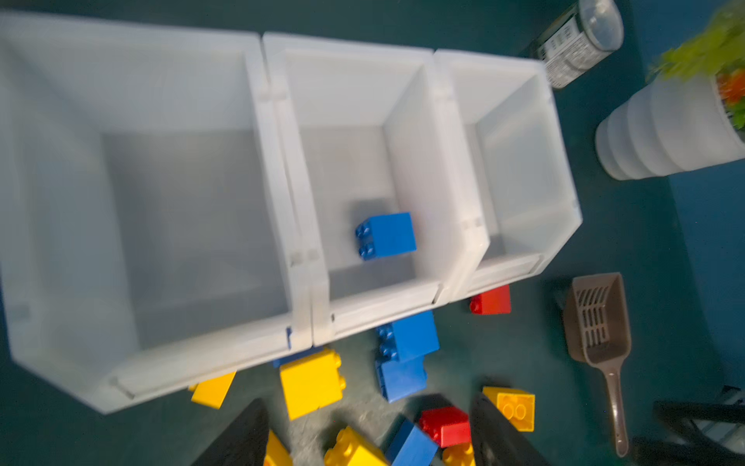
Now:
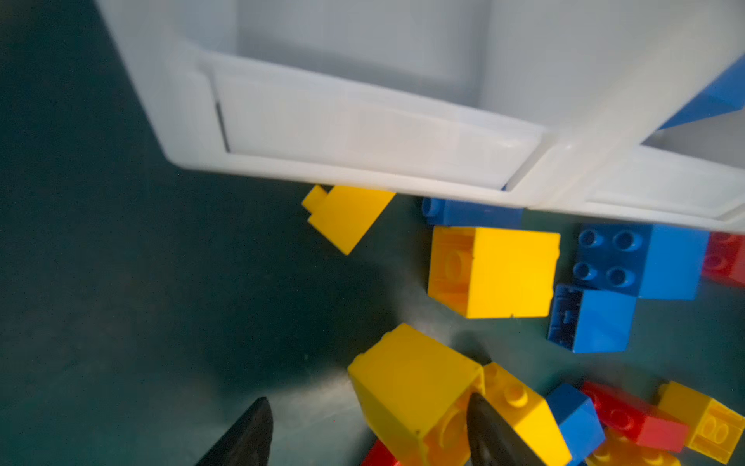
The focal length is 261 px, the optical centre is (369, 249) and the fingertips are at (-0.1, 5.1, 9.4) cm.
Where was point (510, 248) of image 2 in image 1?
[303, 372]
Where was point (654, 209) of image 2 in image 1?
[388, 316]
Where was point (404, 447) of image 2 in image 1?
out of view
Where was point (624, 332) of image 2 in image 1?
[418, 376]
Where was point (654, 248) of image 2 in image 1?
[397, 333]
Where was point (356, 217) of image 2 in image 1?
[219, 389]
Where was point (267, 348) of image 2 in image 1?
out of view
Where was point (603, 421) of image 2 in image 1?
[429, 437]
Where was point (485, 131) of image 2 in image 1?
[259, 331]
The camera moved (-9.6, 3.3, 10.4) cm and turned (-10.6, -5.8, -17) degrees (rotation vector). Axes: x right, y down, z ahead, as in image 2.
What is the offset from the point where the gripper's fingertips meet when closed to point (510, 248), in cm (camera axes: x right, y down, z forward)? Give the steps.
Same point in image 1: (303, 372)
Lens distortion: small
Corrected for the turn = (303, 372) rotated by (10.6, 5.8, 17) degrees = (310, 297)
Shift in x = 310 - 510 = -200 px
Pixels from centre = 310 - 369 = -59 px
Depth = (focal length × move right - pixels from centre × move ahead) / shift = (261 × (-9.6) - (-59) × 10.4) / (-200) = (-2505.6 - (-613.6)) / (-200) = -1892 / (-200) = 9.5 cm
Right of the camera = (x - centre x) × depth / focal length = (510 - 369) × 9.5 / 261 = 5.1 cm
Down from the camera = (y - centre y) × depth / focal length = (248 - 249) × 9.5 / 261 = 0.0 cm
From the fingertips = (right, down, depth) - fingertips = (5.1, 0.0, 9.5) - (-0.1, 5.1, 9.4) = (5.2, -5.1, 0.1) cm
Between the fingers? no
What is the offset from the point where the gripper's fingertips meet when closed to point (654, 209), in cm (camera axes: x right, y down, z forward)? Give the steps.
Same point in image 1: (388, 316)
Lens distortion: small
Corrected for the turn = (388, 316) rotated by (10.6, 5.8, 17) degrees = (400, 274)
Shift in x = 400 - 654 = -254 px
Pixels from centre = 400 - 369 = 31 px
Depth = (focal length × move right - pixels from centre × move ahead) / shift = (261 × (-9.6) - 31 × 10.4) / (-254) = (-2505.6 - 322.4) / (-254) = -2828 / (-254) = 11.1 cm
Right of the camera = (x - centre x) × depth / focal length = (654 - 369) × 11.1 / 261 = 12.1 cm
Down from the camera = (y - centre y) × depth / focal length = (209 - 249) × 11.1 / 261 = -1.7 cm
From the fingertips = (right, down, depth) - fingertips = (12.1, -1.7, 11.1) - (-0.1, 5.1, 9.4) = (12.2, -6.8, 1.7) cm
Between the fingers? no
